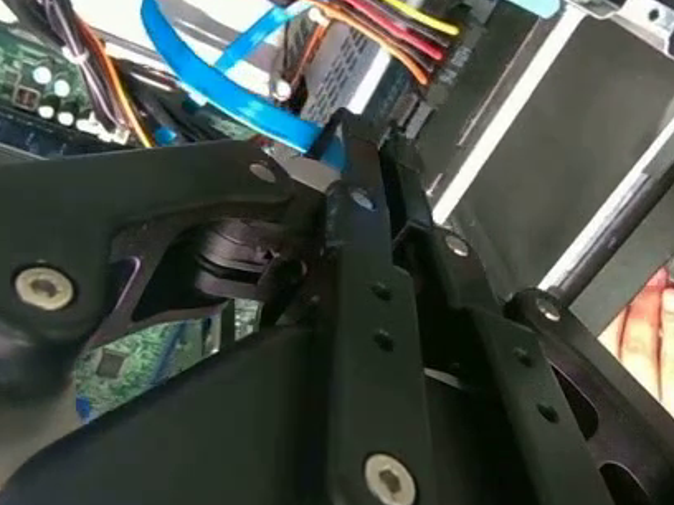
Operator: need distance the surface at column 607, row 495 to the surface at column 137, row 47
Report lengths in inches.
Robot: I get 11.7 in.
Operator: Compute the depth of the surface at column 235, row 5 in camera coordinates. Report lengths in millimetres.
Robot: I'd say 308 mm.
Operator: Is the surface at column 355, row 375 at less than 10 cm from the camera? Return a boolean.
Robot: True
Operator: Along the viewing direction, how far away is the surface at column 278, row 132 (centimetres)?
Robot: It's 15.5 cm away.
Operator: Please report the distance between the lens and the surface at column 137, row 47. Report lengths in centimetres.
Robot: The camera is 31.3 cm from the surface at column 137, row 47.
